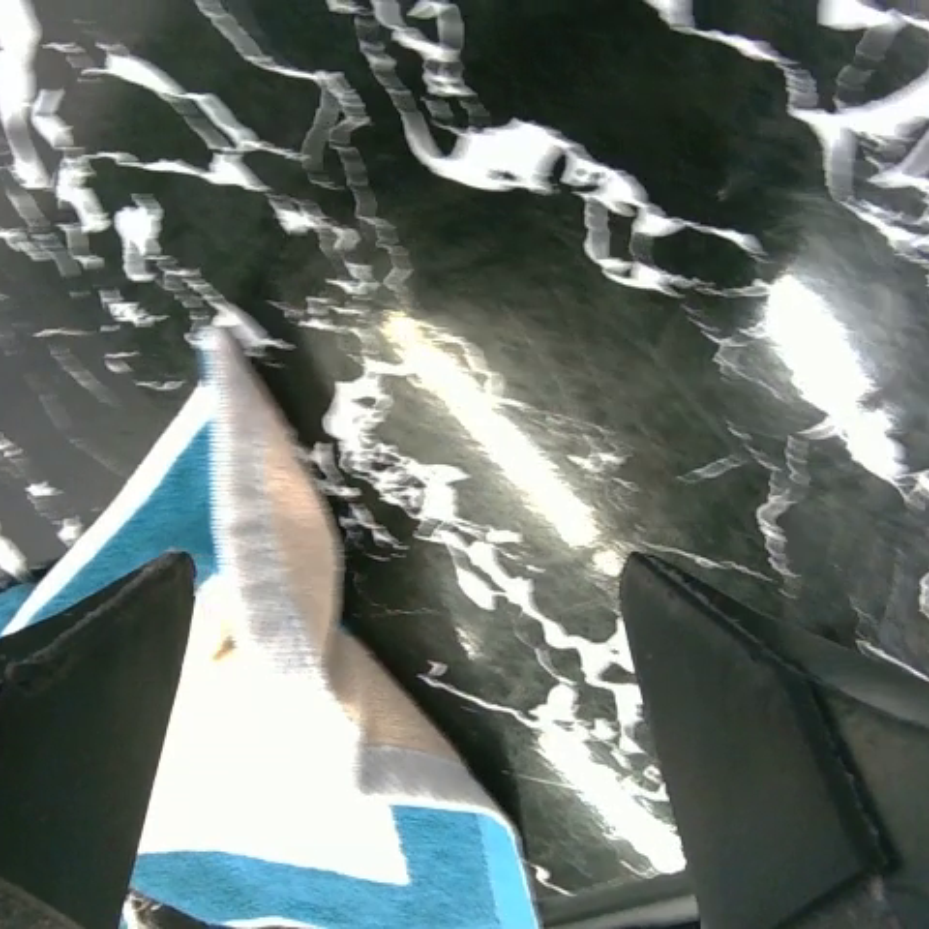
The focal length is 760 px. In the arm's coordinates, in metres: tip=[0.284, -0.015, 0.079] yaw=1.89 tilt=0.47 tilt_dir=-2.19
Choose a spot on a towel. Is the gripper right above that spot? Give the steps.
Towel: pixel (314, 804)
Where the gripper would land: (482, 423)
Gap right in the picture ≈ -0.068 m
Gap up in the picture ≈ -0.189 m
Picture right, in the arm's axes = (cos(yaw), sin(yaw)) = (cos(1.89), sin(1.89)) = (-0.314, 0.949)
Picture up, in the arm's axes = (-sin(yaw), cos(yaw)) = (-0.949, -0.314)
Move = gap right × picture right + gap up × picture up = -0.068 × (-0.314, 0.949) + (-0.189) × (-0.949, -0.314) = (0.201, -0.005) m
Goal = tip + move = (0.284, -0.015) + (0.201, -0.005) = (0.485, -0.020) m
Distance to move = √(0.201² + (-0.005)²) = 0.201 m
Lined up (within 0.02 m)? 0.201 ≥ 0.02, so no
